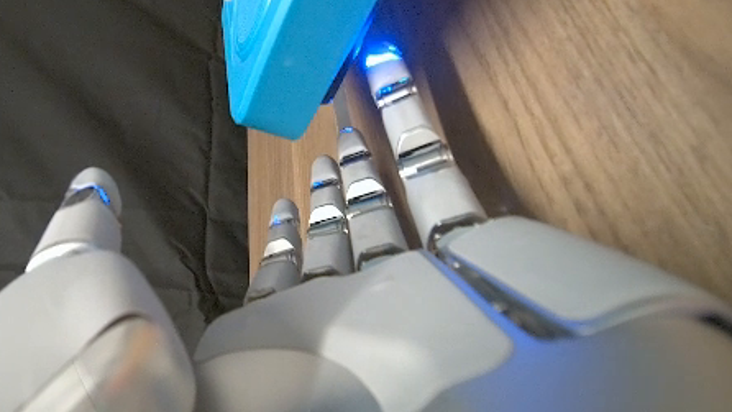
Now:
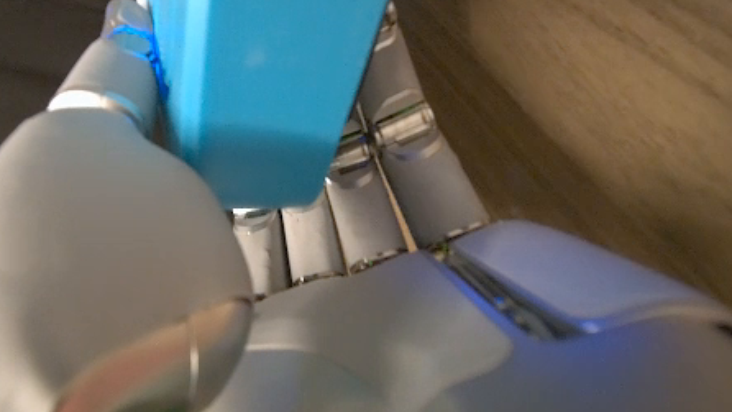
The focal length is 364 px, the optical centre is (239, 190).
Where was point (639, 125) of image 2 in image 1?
[474, 128]
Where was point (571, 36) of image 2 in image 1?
[462, 59]
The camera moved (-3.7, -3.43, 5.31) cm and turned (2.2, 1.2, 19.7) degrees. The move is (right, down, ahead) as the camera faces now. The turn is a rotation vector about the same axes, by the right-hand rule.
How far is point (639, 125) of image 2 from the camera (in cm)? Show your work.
Match in image 1: (474, 128)
Lens distortion: small
Without the rotation = (474, 128) rotated by (-2.2, -1.2, -19.7) degrees = (430, 70)
Disparity in x = 430 - 639 = -209 px
Pixels from centre = 430 - 239 = 191 px
Depth = (focal length * move right - pixels from centre * move ahead) / disparity = (364 * (-3.7) - 191 * 5.31) / (-209) = (-1346.8 - 1014.21) / (-209) = -2361.01 / (-209) = 11.3 cm
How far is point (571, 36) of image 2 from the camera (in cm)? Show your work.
Match in image 1: (462, 59)
Lens distortion: small, but non-square pixels can throw off triangulation
Estimated depth: about 12.7 cm
